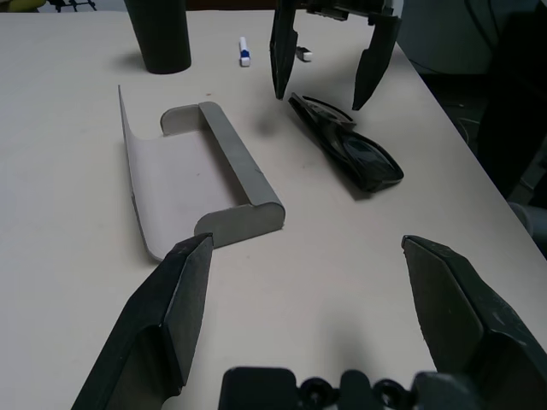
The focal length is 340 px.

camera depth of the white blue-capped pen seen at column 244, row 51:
17.7 in.
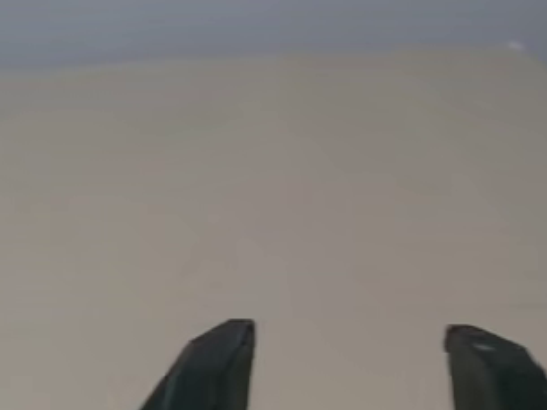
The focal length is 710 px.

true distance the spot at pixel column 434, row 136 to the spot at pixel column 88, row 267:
14.4 in.
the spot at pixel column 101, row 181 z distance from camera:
25.3 in.
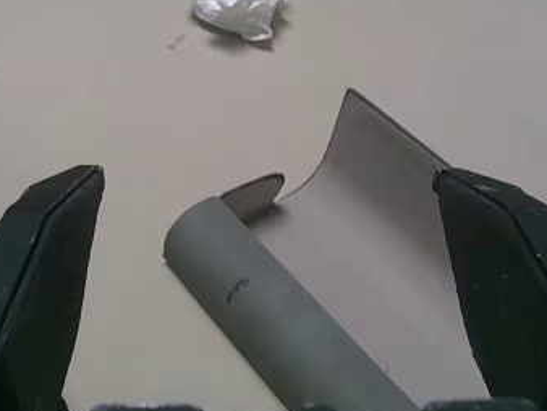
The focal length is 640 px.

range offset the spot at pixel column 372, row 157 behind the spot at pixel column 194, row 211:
1.3 in.
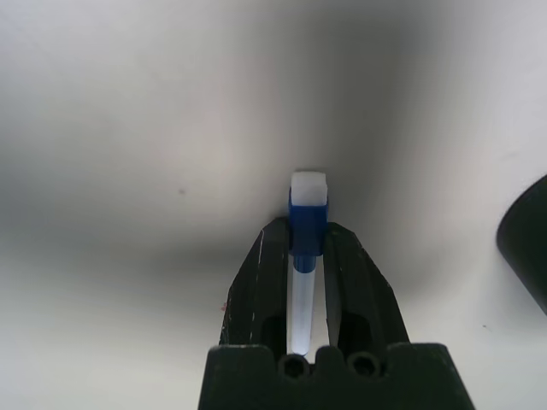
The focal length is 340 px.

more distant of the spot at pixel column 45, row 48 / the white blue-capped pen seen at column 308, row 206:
The white blue-capped pen seen at column 308, row 206.
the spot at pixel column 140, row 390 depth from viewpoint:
8.0 in.
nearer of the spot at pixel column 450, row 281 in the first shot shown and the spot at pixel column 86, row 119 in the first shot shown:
The spot at pixel column 450, row 281 in the first shot shown.
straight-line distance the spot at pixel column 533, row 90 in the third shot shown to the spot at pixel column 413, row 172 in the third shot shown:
6.8 in.
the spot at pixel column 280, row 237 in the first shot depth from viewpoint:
8.2 in.
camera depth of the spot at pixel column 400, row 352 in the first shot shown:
6.0 in.
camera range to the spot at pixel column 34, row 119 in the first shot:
13.3 in.
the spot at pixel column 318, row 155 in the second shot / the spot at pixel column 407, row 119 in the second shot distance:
5.1 in.
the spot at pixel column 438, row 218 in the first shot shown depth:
8.5 in.
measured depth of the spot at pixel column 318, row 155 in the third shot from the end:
26.5 in.
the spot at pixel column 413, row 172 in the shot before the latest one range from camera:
9.7 in.
